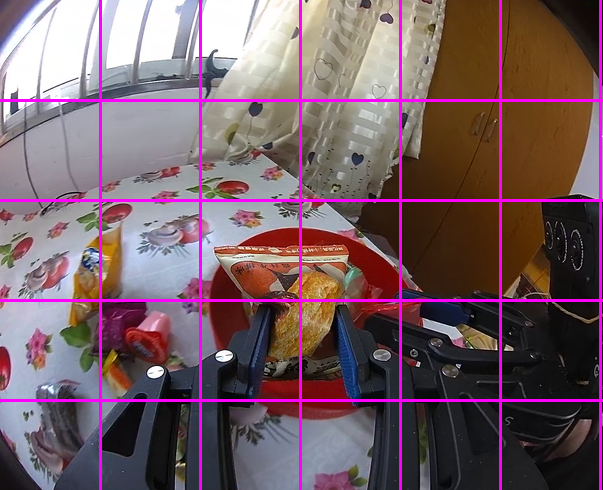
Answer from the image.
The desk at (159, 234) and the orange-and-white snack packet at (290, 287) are 11 inches apart.
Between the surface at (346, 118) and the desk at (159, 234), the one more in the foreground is the desk at (159, 234).
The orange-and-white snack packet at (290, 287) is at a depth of 4 inches.
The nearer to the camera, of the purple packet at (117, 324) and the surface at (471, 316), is the surface at (471, 316).
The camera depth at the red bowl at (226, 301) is 9 inches.
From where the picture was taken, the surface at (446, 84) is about 22 inches away.
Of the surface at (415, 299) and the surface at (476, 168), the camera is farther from the surface at (476, 168).
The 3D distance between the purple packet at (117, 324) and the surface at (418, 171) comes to 40 inches.
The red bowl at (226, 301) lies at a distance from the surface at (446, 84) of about 39 inches.
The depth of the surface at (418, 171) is 32 inches.
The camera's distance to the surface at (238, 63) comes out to 15 inches.
